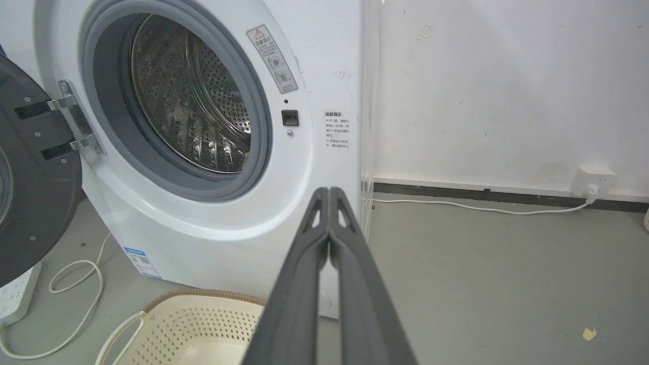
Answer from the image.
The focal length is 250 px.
Input: Find the distance between the point at (482, 129) and the point at (489, 338).
a. 1.107 meters
b. 2.131 meters
c. 0.575 meters
Output: c.
Input: How much distance separates the camera from the point at (489, 338)?
a. 0.366 meters
b. 0.515 meters
c. 0.259 meters
Output: b.
Input: Not the pixel distance, the real one: how far is the point at (545, 325) from the point at (550, 163)?
a. 0.500 meters
b. 1.345 meters
c. 0.820 meters
Output: a.
Input: Determine the distance from the point at (539, 226) to the point at (147, 204).
a. 1.090 meters
b. 0.723 meters
c. 0.479 meters
Output: a.
Input: Can you tell me whether the point at (147, 204) or the point at (550, 163) is closer to the camera?
a. the point at (550, 163)
b. the point at (147, 204)
Output: b.
